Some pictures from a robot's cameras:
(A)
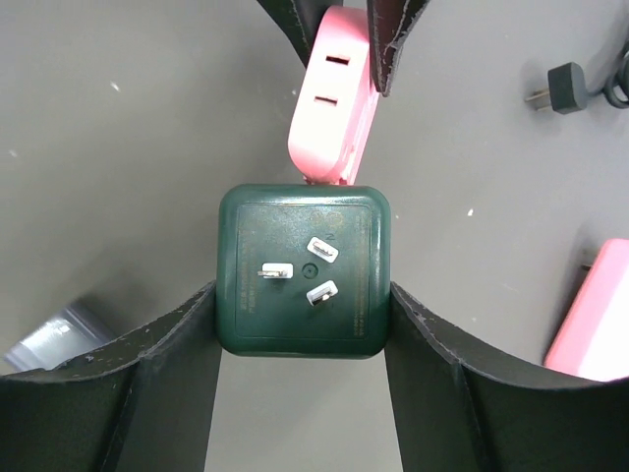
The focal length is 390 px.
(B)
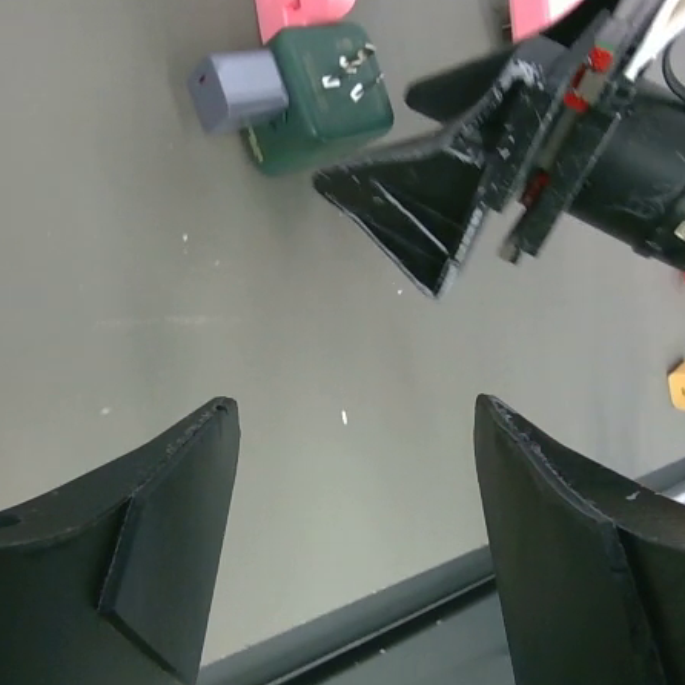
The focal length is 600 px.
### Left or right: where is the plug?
Left.

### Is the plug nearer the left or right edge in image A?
Right.

